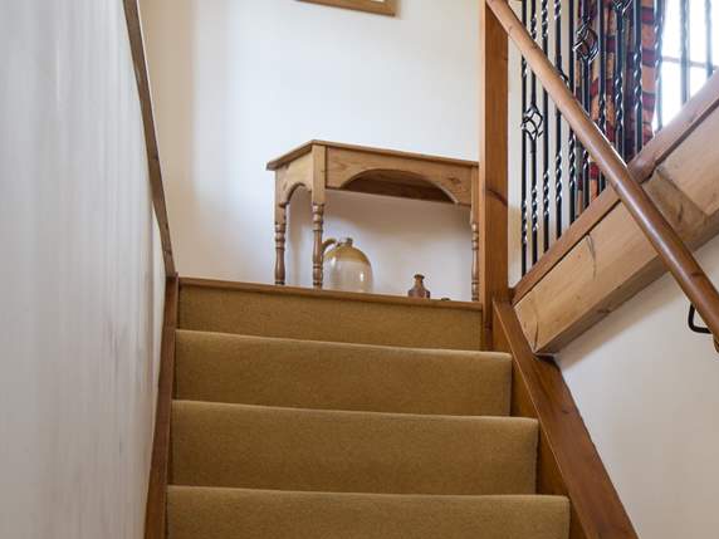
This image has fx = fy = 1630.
Lengthwise, the wooden trim located at (324, 293) comes in at around 0.67 m.
The estimated depth of the wooden trim located at (324, 293) from the camera is 3.60 m.
